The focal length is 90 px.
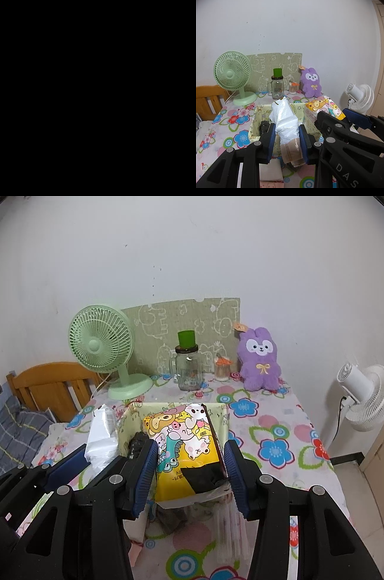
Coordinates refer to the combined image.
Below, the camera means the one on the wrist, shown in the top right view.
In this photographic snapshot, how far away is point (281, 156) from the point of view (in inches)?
9.42

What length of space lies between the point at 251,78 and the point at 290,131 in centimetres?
62.1

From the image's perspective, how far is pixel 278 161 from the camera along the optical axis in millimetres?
208

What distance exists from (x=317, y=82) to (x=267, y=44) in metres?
0.42

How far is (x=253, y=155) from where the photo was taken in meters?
0.06

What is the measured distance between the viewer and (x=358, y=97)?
2.076 ft

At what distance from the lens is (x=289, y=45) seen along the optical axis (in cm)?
58.3

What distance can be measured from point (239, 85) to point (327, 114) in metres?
0.46

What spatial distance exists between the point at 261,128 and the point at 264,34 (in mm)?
578

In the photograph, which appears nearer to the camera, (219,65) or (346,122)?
(346,122)

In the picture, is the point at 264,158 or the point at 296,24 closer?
the point at 264,158

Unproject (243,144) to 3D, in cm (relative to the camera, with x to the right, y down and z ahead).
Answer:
(-16.8, 18.1, 26.6)

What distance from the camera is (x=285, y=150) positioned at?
0.10 metres

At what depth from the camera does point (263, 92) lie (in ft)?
2.17

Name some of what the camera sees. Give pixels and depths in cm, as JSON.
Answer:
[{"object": "white pack", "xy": [285, 122], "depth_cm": 11.1}, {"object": "basket", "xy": [254, 131], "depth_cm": 23.6}]

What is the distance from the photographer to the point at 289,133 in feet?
0.34

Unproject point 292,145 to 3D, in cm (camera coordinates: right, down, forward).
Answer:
(0.4, 6.0, 9.6)
